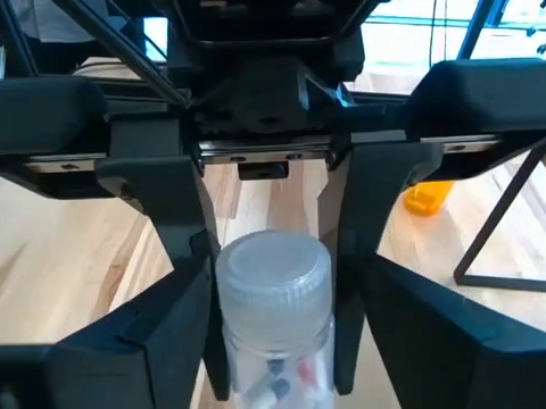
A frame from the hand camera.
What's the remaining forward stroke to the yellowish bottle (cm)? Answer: 26.2 centimeters
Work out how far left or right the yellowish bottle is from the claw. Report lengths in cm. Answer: right: 16.0 centimeters
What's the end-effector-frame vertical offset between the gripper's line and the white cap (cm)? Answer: up: 0.4 centimeters
